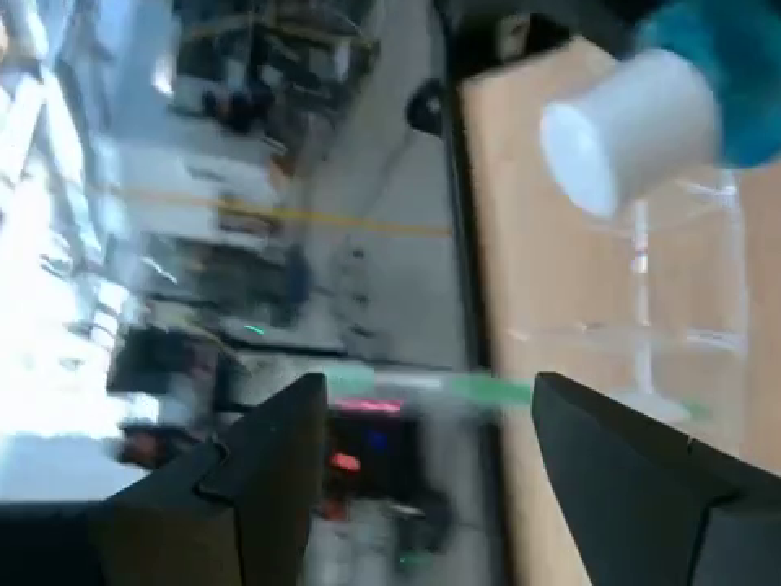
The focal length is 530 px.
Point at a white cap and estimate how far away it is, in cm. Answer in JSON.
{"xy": [625, 135], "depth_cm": 8.8}
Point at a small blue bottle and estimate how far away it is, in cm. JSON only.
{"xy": [744, 75], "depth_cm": 8.8}
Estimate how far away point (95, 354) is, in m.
3.333
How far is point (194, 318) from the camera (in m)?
3.628
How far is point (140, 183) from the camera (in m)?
3.936
